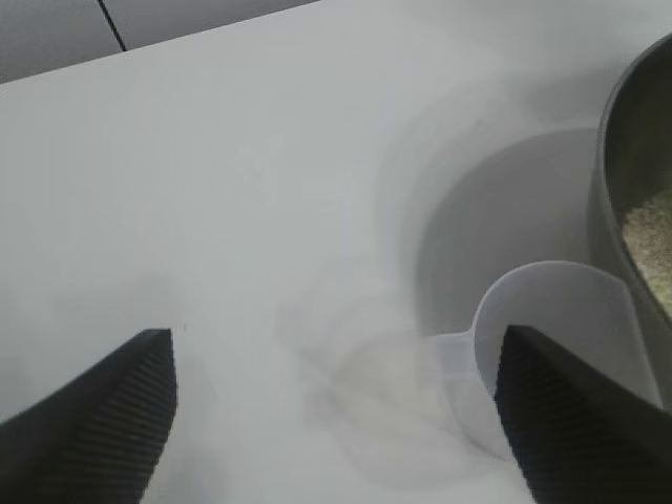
Input: Is the point at (147,385) further back in the scene than the point at (81,150)?
Output: no
Input: Is the point at (395,486) further back in the scene than the point at (1,32)?
Output: no
Input: Is the point at (13,370) further back in the scene than the point at (181,85)?
Output: no
Input: How far from the camera would you say the point at (467,107) is?
Output: 35.5 cm
Input: In the actual world, the point at (395,486) is how far from the point at (467,107)?
Output: 23.2 cm
Input: how far between the point at (181,85) and the point at (81,150)
Output: 7.7 cm
